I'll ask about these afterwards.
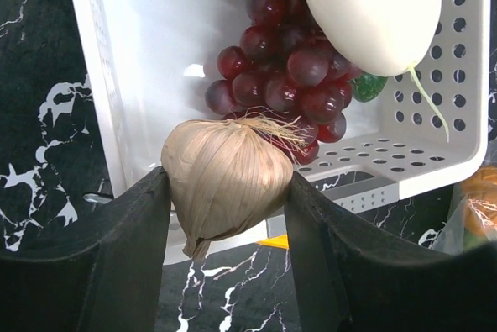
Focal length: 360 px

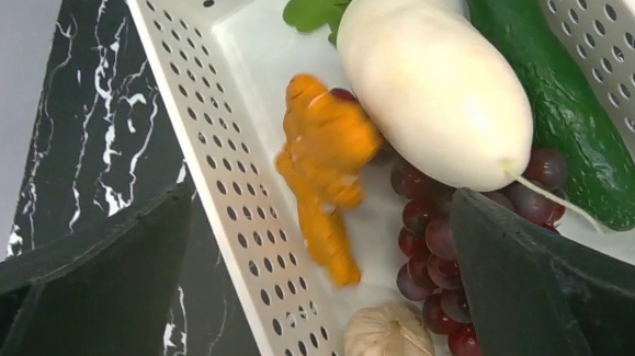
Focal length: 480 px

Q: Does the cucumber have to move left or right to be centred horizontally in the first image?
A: Left
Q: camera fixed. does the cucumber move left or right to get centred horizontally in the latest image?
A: Left
